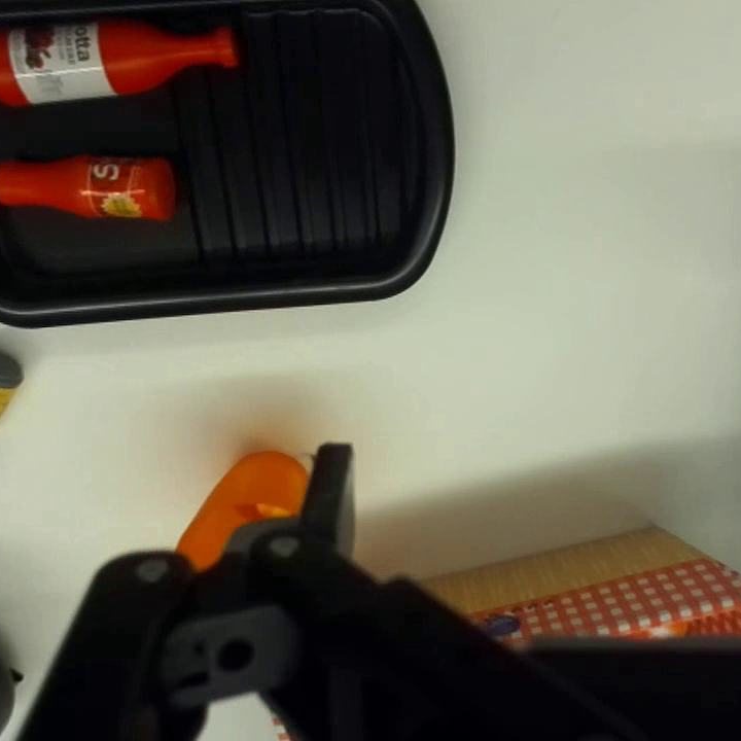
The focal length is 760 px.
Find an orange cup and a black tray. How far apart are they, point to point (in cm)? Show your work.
Orange cup: pixel (230, 504), depth ~ 39.9 cm
Black tray: pixel (302, 135), depth ~ 37.2 cm
Gap across the image ~ 19.1 cm
Depth gap = 39.9 - 37.2 = 2.7 cm
Total distance = sqrt(gap across the image**2 + depth gap**2) = sqrt(19.1**2 + 2.7**2) = 19.3 cm
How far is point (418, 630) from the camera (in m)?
0.089
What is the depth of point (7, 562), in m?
0.455
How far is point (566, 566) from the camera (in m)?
0.451
